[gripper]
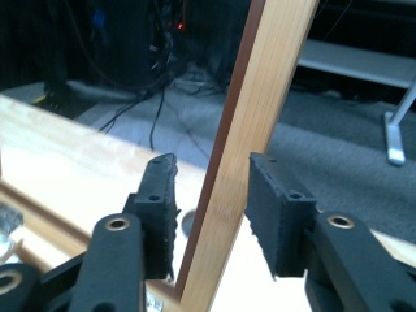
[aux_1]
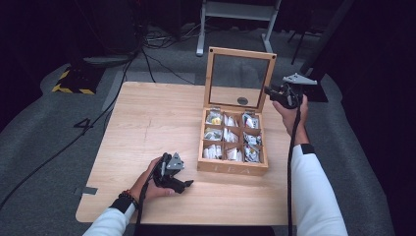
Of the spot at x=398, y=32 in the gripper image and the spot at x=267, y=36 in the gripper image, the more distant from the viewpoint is the spot at x=398, y=32 in the gripper image.
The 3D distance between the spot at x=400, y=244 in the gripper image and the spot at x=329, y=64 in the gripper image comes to 1.53 m.
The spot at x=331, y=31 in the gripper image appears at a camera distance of 1.59 m.
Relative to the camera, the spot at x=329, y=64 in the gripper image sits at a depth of 1.65 m.
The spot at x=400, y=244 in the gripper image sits 0.33 m from the camera.
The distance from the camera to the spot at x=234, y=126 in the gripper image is 0.13 m.
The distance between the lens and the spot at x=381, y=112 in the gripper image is 1.84 m.
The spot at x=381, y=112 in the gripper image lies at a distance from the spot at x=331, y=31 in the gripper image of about 0.63 m.
